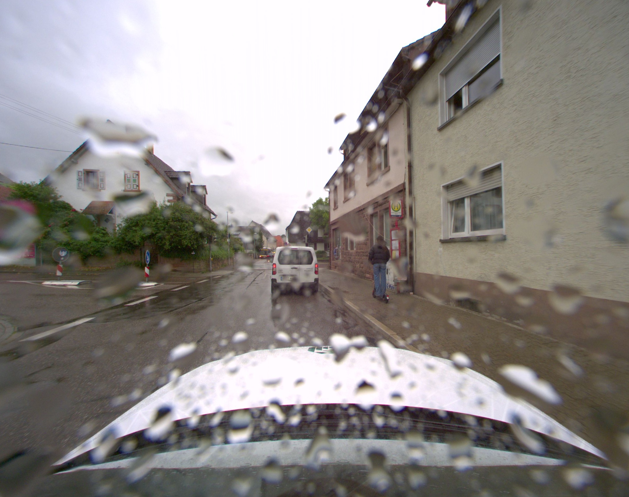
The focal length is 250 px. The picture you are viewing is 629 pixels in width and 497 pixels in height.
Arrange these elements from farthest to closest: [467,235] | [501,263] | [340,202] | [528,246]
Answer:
[340,202], [467,235], [501,263], [528,246]

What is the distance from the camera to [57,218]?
1847cm

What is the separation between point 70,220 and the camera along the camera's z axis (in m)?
18.9

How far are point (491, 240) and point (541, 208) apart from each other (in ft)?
3.47

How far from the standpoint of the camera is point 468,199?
5.72 meters

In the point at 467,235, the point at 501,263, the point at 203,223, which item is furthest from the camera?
the point at 203,223

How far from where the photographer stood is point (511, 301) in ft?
14.4

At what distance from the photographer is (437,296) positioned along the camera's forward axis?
21.6ft

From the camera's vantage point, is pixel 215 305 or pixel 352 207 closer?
pixel 215 305

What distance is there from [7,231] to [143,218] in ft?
29.2

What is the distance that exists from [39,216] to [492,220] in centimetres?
2546

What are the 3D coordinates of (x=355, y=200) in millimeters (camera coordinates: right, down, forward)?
(2262, -2517, 13454)

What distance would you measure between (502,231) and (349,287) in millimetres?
6028

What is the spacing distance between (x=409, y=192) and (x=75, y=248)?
21724mm

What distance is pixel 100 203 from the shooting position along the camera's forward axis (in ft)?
65.9

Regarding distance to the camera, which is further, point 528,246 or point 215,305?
point 215,305

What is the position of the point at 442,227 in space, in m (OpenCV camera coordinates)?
(3.36, -0.53, 6.40)

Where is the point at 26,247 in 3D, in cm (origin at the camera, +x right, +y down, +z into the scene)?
(-1942, -7, 1785)

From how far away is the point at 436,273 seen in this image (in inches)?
262

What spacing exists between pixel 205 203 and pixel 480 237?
28.8 meters

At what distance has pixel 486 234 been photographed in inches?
206

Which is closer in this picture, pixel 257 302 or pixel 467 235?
pixel 467 235

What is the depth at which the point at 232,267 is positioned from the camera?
26.5 metres
